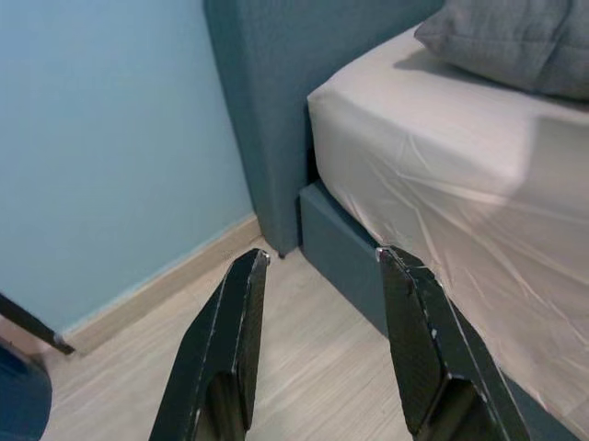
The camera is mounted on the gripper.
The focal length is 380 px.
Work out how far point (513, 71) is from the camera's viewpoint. 398 millimetres
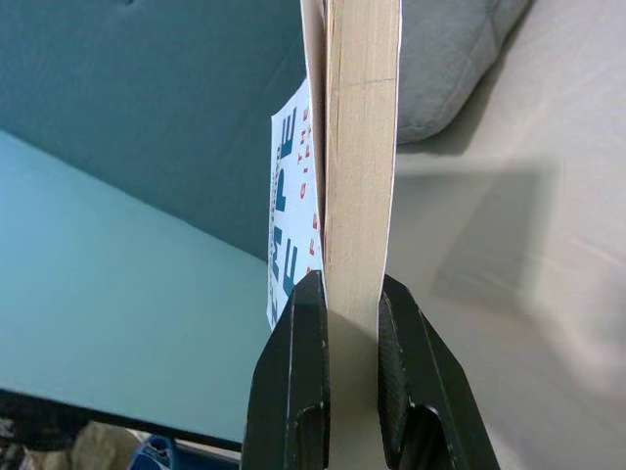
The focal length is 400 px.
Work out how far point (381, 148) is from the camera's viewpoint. 83 millimetres
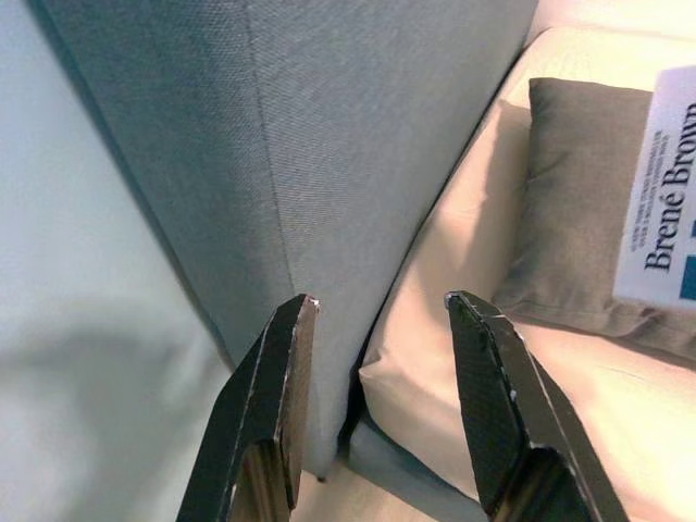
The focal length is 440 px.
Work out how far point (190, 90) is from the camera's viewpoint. 153 millimetres
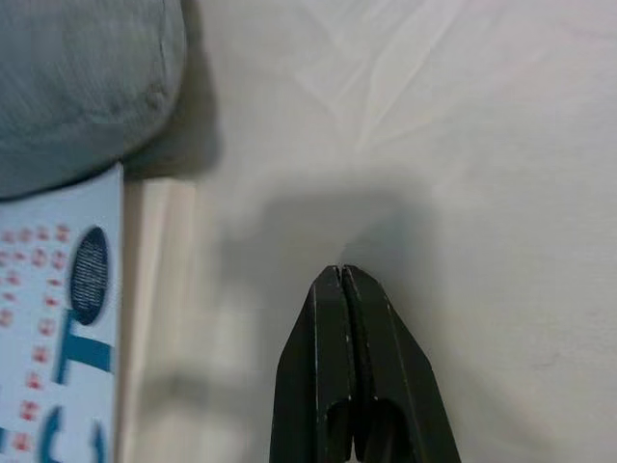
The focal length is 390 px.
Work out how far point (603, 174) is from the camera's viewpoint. 85 millimetres
